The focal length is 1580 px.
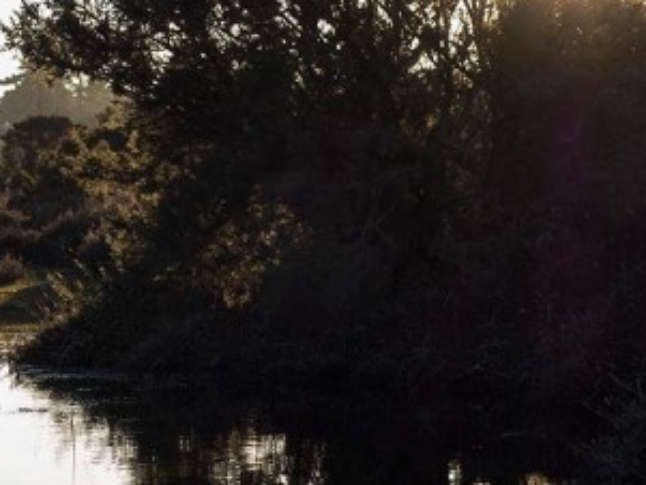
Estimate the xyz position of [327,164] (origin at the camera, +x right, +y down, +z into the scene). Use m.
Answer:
(0.06, -1.14, 23.03)

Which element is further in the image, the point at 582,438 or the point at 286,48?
the point at 286,48

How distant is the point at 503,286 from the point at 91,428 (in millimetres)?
6237

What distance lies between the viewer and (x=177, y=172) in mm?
25877

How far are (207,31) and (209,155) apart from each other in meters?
1.86

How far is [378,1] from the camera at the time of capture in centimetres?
2329

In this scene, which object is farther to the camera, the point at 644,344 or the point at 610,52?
the point at 610,52

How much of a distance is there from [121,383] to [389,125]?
5682mm

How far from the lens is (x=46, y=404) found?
21.0 meters

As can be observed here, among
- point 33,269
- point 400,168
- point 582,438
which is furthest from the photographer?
point 33,269

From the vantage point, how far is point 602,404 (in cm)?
1783

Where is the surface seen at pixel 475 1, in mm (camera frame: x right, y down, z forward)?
(2226, -3530, 23396)

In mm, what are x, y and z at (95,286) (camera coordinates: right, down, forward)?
(-4088, 789, 28312)

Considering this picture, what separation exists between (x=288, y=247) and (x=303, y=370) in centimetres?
183

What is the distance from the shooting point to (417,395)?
2113 cm

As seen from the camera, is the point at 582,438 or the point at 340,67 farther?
the point at 340,67

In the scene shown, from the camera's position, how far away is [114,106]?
2636cm

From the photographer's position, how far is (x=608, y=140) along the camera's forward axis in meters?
22.3

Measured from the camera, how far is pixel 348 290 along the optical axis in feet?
73.7

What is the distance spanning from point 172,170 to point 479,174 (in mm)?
5372

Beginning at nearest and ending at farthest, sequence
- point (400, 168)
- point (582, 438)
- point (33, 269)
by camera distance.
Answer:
point (582, 438) → point (400, 168) → point (33, 269)

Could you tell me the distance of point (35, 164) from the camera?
59.1m

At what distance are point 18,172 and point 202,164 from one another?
44343 mm
